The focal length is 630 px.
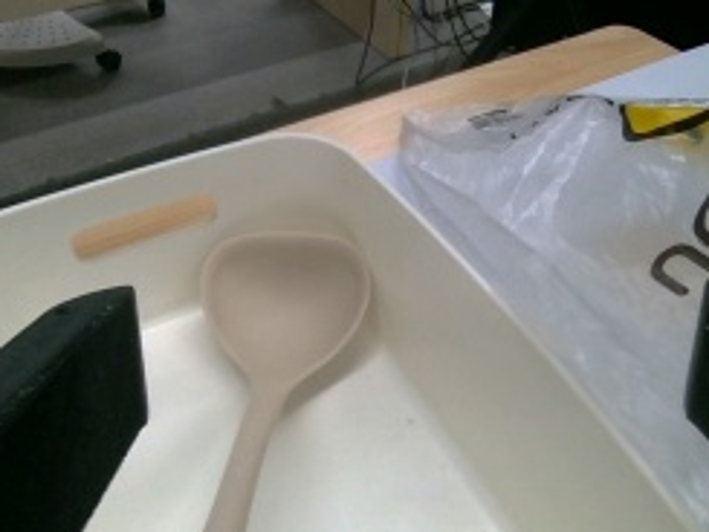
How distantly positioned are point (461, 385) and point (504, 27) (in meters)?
1.41

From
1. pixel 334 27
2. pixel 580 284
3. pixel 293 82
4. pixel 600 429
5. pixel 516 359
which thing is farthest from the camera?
pixel 334 27

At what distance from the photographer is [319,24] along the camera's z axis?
189.5cm

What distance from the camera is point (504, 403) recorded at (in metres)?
0.25

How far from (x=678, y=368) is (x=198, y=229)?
0.26m

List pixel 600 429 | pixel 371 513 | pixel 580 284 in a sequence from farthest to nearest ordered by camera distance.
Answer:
pixel 580 284, pixel 371 513, pixel 600 429

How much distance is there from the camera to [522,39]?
59.47 inches

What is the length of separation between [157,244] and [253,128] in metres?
1.25

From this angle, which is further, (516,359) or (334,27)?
(334,27)

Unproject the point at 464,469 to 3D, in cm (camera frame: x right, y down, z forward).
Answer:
(5.0, 9.4, 28.7)

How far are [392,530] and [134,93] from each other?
1.56 m

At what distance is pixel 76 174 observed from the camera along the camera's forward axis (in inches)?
54.42

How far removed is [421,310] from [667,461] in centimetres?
13.8

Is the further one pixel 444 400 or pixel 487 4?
pixel 487 4

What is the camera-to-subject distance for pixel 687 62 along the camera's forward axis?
0.57 meters

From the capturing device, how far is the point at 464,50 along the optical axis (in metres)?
1.78

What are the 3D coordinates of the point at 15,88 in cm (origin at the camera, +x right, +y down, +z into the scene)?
(-87.2, -45.8, 160.9)

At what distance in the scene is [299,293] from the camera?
327 millimetres

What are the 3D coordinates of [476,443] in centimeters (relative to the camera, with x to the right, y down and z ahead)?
(5.4, 7.9, 27.9)

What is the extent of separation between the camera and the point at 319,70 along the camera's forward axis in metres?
1.71

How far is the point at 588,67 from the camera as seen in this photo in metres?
0.60

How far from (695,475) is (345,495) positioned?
16.5 cm

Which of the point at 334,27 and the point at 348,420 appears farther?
the point at 334,27
